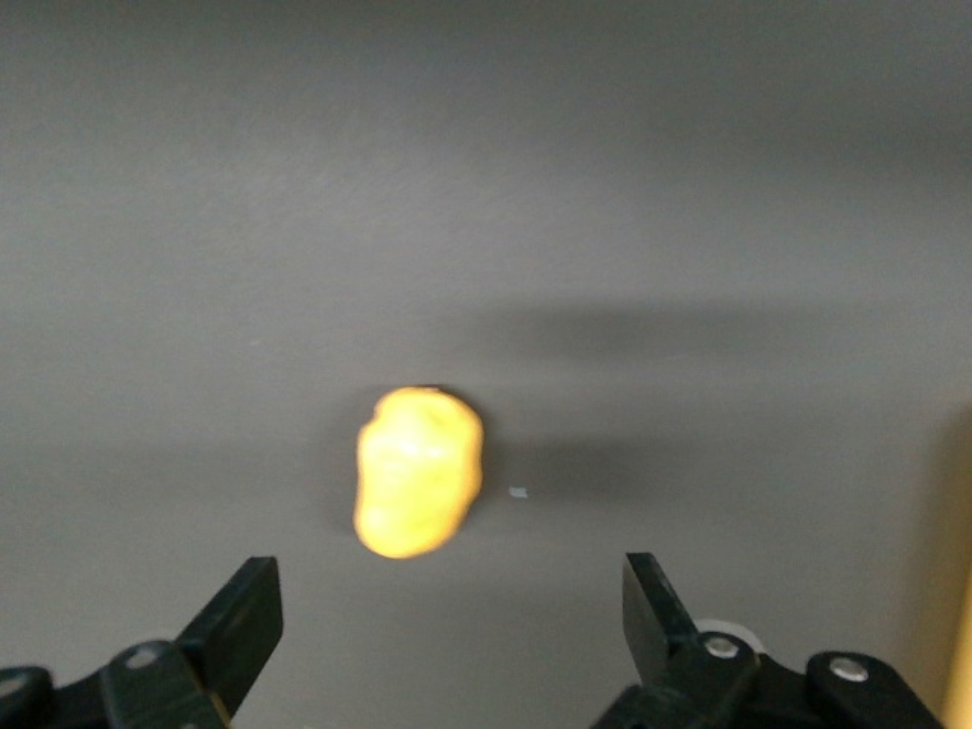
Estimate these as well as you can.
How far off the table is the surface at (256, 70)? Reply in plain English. It's 0 mm up.
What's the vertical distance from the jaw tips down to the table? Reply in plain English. The tips are 181 mm up.
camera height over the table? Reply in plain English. It's 328 mm up.
